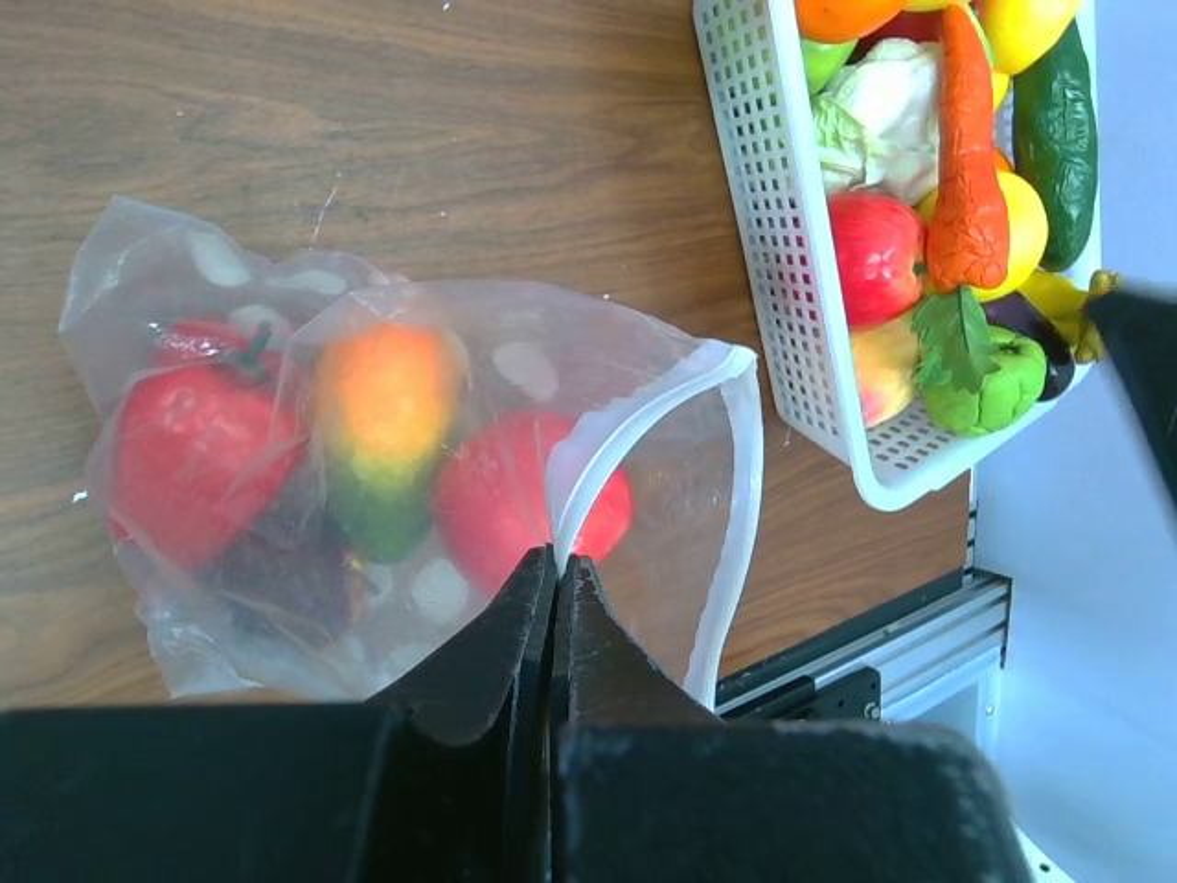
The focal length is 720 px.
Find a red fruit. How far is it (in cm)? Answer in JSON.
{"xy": [876, 229], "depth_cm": 38.1}
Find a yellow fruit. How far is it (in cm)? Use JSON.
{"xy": [1019, 32], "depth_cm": 39.5}
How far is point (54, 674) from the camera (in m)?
0.310
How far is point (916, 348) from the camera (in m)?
0.439
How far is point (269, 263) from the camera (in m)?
0.324
